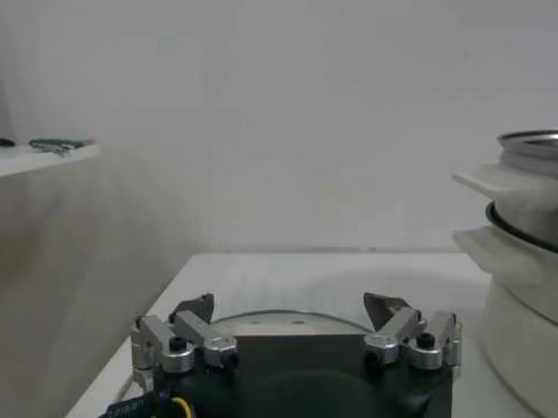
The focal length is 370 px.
- How far off is the spot at pixel <232, 139> from whoever took this picture in m? Reply in plain English.
- I'd say 0.643 m.
- Which is at less depth: the spot at pixel <117, 235> or the spot at pixel <347, 19>? Reply in plain English.
- the spot at pixel <347, 19>
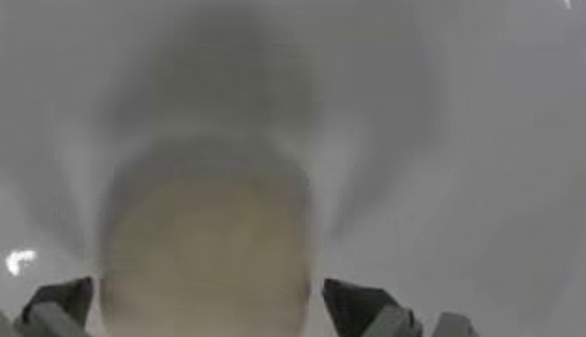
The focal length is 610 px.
- How far off is the spot at pixel <259, 109> from whoever took this picture in m? Reply in plain English.
- I'd say 0.247 m.
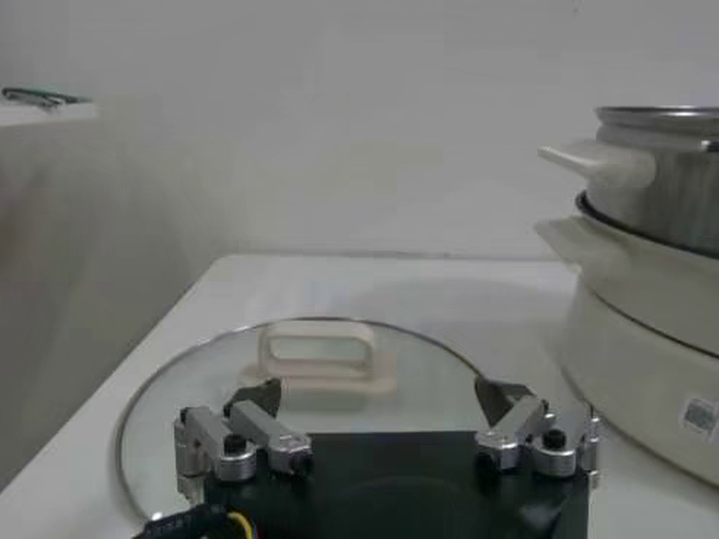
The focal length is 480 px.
- How far off is the spot at pixel <221, 242> from whoever took this picture in m? Reply in plain English.
- I'd say 0.711 m.
